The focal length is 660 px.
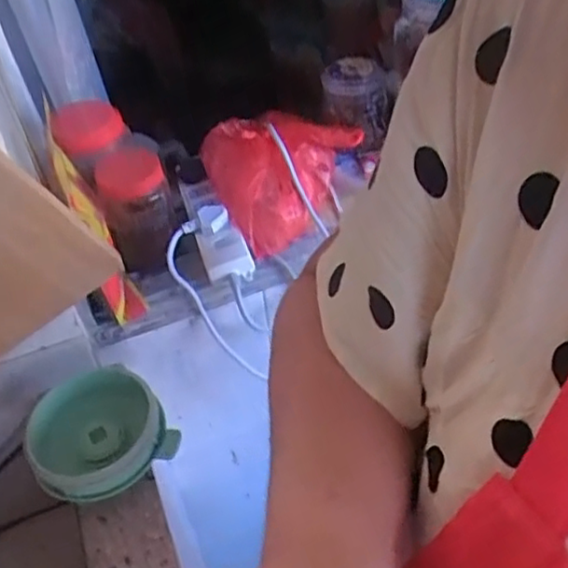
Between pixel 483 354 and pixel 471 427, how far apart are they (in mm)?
28

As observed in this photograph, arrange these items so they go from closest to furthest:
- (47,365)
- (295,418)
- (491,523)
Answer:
(491,523) < (295,418) < (47,365)

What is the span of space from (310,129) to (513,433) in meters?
0.60

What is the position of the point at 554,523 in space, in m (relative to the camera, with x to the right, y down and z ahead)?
(0.089, 0.079, 0.220)

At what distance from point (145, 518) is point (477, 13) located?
1.756 feet

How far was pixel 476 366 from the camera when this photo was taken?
0.24m

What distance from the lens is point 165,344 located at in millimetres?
759

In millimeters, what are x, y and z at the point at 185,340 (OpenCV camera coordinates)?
(-115, 66, 769)

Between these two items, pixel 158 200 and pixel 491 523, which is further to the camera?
pixel 158 200

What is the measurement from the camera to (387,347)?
275mm

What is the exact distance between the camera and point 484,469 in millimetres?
240

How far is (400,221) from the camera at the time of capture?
0.860 ft

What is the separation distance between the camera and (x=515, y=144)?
215 mm

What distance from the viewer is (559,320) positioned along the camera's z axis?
215mm

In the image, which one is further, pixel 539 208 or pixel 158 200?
pixel 158 200

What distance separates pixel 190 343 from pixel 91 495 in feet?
0.75

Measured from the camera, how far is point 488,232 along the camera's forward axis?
229 millimetres

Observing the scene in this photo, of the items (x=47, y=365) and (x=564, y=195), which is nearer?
(x=564, y=195)

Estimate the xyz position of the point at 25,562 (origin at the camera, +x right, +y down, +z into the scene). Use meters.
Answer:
(-0.325, 0.351, 0.840)

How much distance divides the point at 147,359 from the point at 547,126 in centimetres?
62.2

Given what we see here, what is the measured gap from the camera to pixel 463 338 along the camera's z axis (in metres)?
0.25

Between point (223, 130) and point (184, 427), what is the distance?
0.39 meters

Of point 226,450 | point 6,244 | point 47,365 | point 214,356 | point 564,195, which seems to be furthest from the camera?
point 226,450
